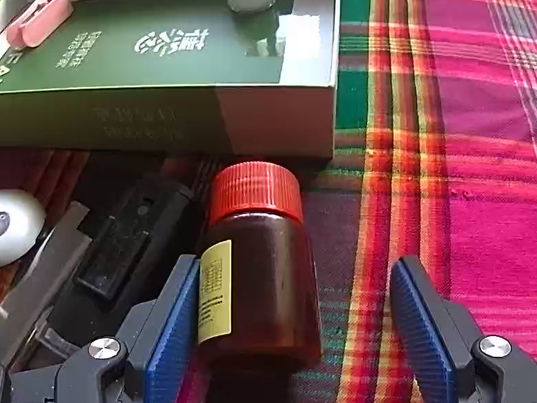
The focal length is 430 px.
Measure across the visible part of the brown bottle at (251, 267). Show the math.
True span ≈ 3.0 cm
Edge pixels: (201, 267), (314, 267)
Apparent span = 314 - 201 = 113 px
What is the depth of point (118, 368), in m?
0.071
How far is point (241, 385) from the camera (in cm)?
10.7
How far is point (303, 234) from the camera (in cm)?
11.5
